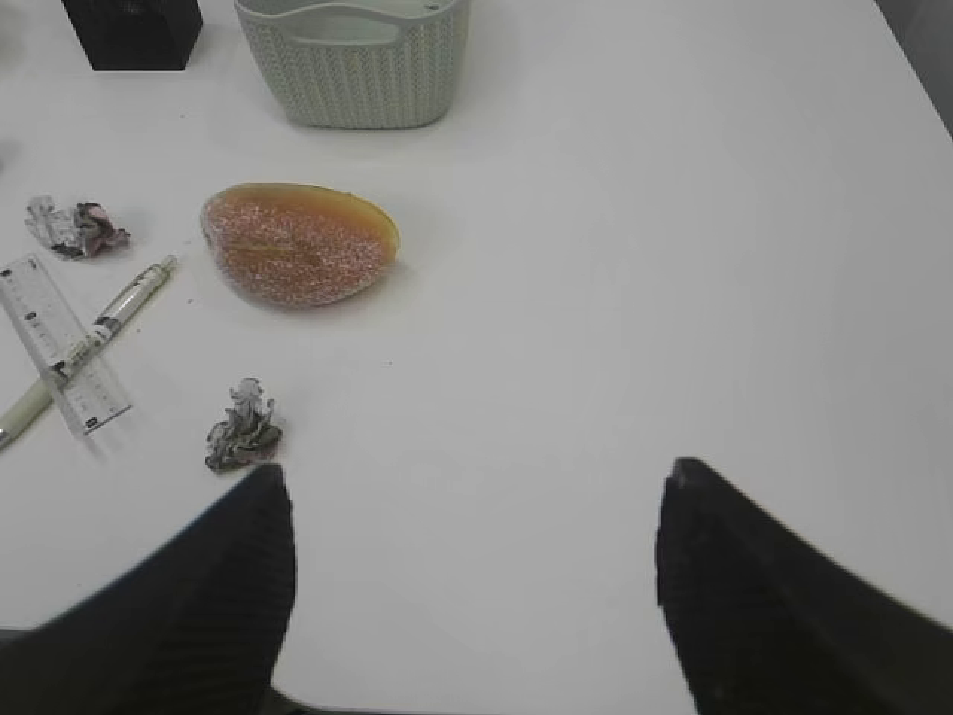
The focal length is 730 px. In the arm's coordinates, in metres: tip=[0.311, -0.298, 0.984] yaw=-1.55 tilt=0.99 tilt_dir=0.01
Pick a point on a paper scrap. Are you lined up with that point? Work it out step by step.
Paper scrap: pixel (241, 426)
Where the gripper would land if it went straight down: (459, 675)
Offset right in the picture ≈ -0.106 m
Offset up in the picture ≈ 0.111 m
Picture right, in the arm's axes = (cos(yaw), sin(yaw)) = (cos(-1.55), sin(-1.55)) = (0.021, -1.000)
Picture up, in the arm's axes = (-sin(yaw), cos(yaw)) = (1.000, 0.021)
Move = offset right * picture right + offset up * picture up = -0.106 * (0.021, -1.000) + 0.111 * (1.000, 0.021) = (0.109, 0.108) m
Target = tip + move = (0.311, -0.298) + (0.109, 0.108) = (0.420, -0.190) m
Distance to move = sqrt(0.109^2 + 0.108^2) = 0.153 m
Lined up (within 0.02 m)? 0.153 >= 0.02, so no
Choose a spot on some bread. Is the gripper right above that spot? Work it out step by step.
Bread: pixel (298, 242)
Where the gripper would land if it went straight down: (459, 675)
Offset right in the picture ≈ -0.085 m
Offset up in the picture ≈ 0.207 m
Picture right, in the arm's axes = (cos(yaw), sin(yaw)) = (cos(-1.55), sin(-1.55)) = (0.021, -1.000)
Picture up, in the arm's axes = (-sin(yaw), cos(yaw)) = (1.000, 0.021)
Move = offset right * picture right + offset up * picture up = -0.085 * (0.021, -1.000) + 0.207 * (1.000, 0.021) = (0.205, 0.089) m
Target = tip + move = (0.311, -0.298) + (0.205, 0.089) = (0.516, -0.209) m
Distance to move = sqrt(0.205^2 + 0.089^2) = 0.223 m
Lined up (within 0.02 m)? 0.223 >= 0.02, so no
